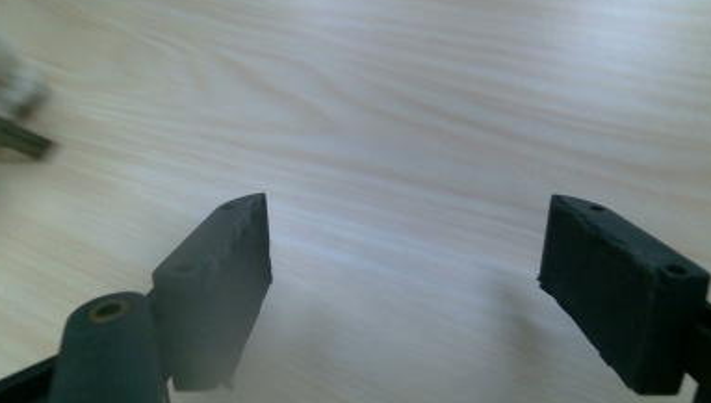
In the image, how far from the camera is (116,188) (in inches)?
6.20

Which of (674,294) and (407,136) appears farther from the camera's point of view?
(407,136)

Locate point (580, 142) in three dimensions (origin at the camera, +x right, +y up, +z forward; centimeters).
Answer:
(8.3, 2.2, 14.5)

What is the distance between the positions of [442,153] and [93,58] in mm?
171

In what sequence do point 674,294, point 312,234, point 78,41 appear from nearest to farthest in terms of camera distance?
point 674,294 < point 312,234 < point 78,41

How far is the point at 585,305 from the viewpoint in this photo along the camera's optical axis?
82 millimetres

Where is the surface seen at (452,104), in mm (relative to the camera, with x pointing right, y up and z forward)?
(39, 39, 159)

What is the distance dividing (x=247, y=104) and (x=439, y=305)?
112 mm

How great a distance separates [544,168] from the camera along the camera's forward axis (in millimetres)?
142

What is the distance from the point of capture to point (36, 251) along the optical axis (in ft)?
0.48

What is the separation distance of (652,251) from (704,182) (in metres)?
0.09

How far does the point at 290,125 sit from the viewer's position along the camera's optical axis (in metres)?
0.16

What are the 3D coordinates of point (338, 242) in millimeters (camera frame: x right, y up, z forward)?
(-6, -14, 137)

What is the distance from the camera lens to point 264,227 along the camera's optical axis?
0.10 metres

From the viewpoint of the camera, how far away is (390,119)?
0.16 m

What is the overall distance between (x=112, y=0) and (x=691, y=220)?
0.28 meters

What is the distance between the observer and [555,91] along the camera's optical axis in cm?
15.6

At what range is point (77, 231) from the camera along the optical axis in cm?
15.0

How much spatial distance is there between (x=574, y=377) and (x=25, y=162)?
215 mm

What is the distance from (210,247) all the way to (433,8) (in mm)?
162

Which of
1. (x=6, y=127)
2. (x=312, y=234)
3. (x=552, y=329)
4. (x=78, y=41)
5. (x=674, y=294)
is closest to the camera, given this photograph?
(x=674, y=294)

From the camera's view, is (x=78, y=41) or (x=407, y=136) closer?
(x=407, y=136)

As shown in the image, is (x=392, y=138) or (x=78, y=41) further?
(x=78, y=41)
